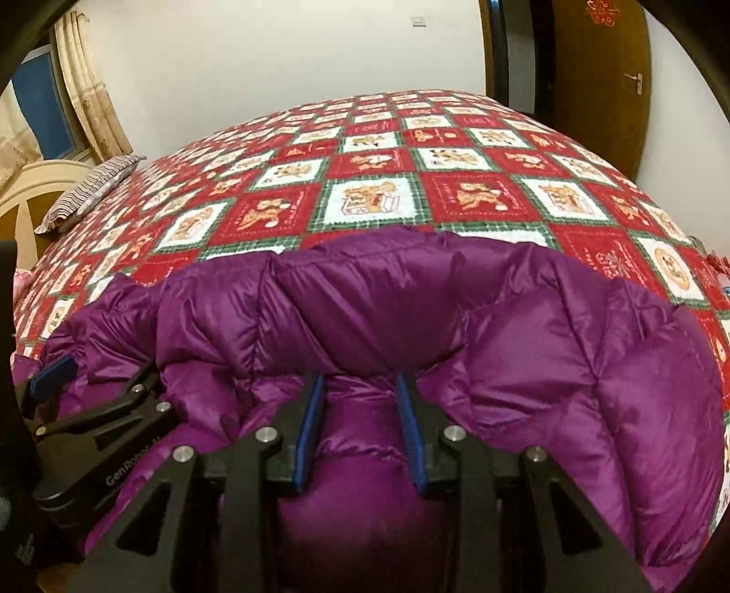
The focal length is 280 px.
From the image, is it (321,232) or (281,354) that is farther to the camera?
(321,232)

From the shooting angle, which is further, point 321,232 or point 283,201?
point 283,201

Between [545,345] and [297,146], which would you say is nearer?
[545,345]

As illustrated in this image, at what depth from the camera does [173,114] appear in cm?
130.8

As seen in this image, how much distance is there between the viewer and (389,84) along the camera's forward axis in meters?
1.388

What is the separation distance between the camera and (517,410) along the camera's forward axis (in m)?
0.097

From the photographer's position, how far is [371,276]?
121 millimetres

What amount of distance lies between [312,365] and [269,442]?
0.056 m

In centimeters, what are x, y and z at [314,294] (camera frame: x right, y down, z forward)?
(-1.9, -0.8, 12.3)

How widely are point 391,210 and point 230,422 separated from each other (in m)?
0.194

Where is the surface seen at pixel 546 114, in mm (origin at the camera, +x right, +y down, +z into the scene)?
(2380, -2476, 2221)

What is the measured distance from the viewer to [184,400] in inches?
3.83

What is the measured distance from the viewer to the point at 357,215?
8.75 inches

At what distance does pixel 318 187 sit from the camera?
27.5 centimetres

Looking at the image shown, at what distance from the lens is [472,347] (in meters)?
0.118

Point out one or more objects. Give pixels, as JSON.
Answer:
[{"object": "brown door", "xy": [602, 91]}]

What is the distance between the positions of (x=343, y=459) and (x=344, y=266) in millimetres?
80

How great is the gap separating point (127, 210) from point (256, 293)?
61.2 cm
